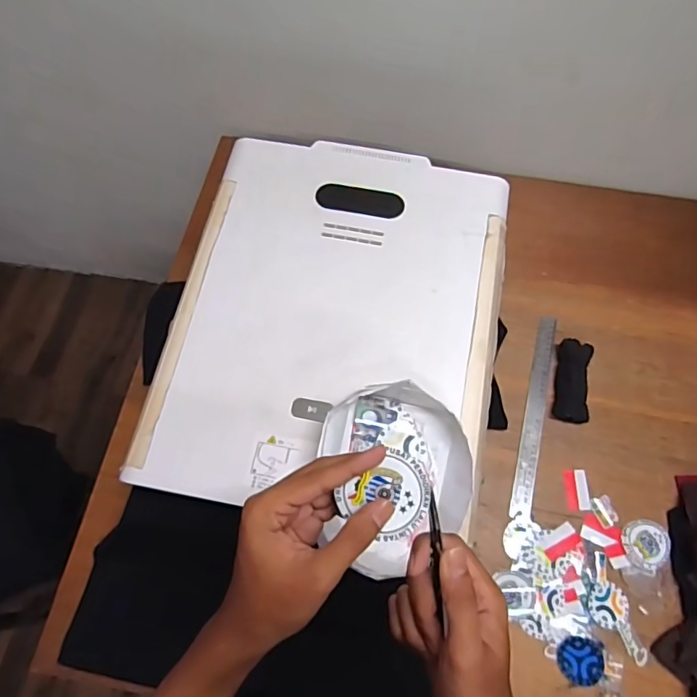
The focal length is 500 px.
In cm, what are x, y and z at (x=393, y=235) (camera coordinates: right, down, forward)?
(6.0, -15.3, 68.1)

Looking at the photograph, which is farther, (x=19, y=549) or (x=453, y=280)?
(x=19, y=549)

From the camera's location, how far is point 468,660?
1.039 ft

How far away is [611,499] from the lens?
0.715 m

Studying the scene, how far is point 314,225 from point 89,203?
1412 mm

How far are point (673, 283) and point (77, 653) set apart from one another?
1013mm

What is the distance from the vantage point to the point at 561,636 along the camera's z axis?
0.651 meters

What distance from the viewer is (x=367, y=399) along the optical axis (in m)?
0.585

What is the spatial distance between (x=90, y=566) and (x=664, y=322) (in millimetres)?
926

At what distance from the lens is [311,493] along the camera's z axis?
1.095 ft

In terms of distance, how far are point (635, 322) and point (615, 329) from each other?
33mm

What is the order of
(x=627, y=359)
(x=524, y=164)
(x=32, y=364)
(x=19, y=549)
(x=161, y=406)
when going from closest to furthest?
1. (x=161, y=406)
2. (x=627, y=359)
3. (x=524, y=164)
4. (x=19, y=549)
5. (x=32, y=364)

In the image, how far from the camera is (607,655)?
64.6cm

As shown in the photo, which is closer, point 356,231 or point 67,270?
point 356,231

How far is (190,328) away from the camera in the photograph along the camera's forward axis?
2.081 ft

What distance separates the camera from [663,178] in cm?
90.8

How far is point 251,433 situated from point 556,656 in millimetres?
484

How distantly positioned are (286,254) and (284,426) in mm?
231

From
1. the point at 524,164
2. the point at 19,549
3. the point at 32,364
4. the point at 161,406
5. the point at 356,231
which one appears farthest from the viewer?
the point at 32,364

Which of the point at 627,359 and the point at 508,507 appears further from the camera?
the point at 627,359

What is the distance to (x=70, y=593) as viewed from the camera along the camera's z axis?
0.664m

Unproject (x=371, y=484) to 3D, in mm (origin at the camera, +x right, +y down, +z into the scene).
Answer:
(16, 94, 348)

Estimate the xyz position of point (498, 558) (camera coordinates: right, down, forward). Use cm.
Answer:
(20.6, 29.0, 69.5)
